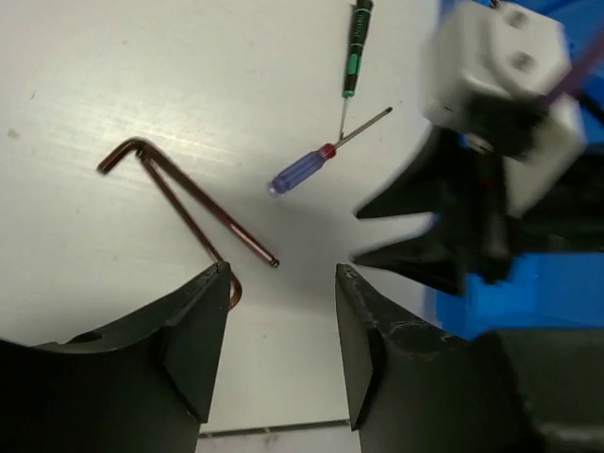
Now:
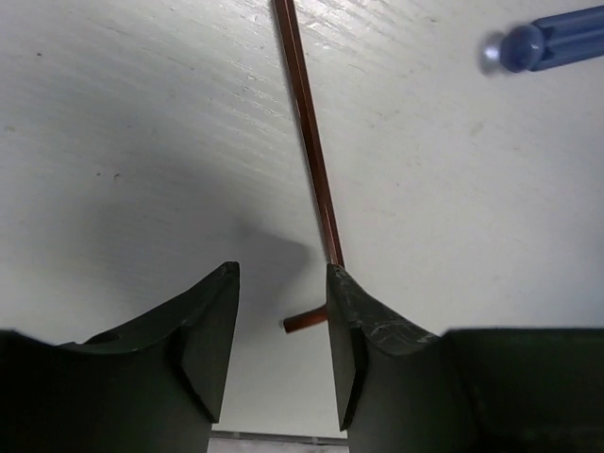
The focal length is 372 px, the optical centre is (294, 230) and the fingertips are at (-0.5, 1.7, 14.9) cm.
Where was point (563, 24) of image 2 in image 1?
[286, 172]
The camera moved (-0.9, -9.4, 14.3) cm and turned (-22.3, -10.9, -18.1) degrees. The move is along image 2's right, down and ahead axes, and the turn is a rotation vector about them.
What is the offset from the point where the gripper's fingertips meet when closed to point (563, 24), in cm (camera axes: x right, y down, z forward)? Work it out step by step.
In image 1: (286, 172)
Lens distortion: small
Without the rotation = (286, 172) rotated by (22.3, 10.9, 18.1) degrees = (409, 17)
Parallax in x = 409 − 563 = -154 px
Pixels from centre = 409 − 294 = 115 px
Depth = (focal length × move right − pixels from centre × move ahead) ÷ parallax = (372 × (-0.9) − 115 × 14.3) ÷ (-154) = (-334.8 − 1644.5) ÷ (-154) = -1979.3 ÷ (-154) = 12.9 cm
Right of the camera ≈ 9.5 cm
Down from the camera ≈ -7.2 cm
Offset = (right, down, depth) − fingertips = (9.5, -7.2, 12.9) − (-0.5, 1.7, 14.9) = (10.0, -8.9, -2.0) cm
Between the fingers? no
